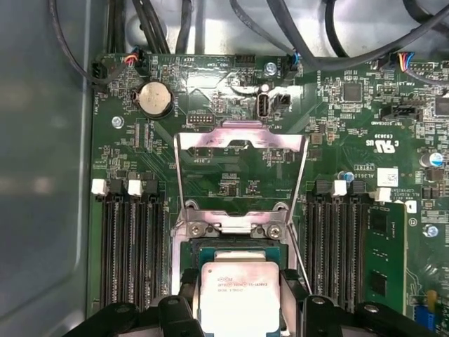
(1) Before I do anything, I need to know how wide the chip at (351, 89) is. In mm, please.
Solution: My estimate is 11mm.
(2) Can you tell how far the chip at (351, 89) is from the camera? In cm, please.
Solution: Maybe 17cm.
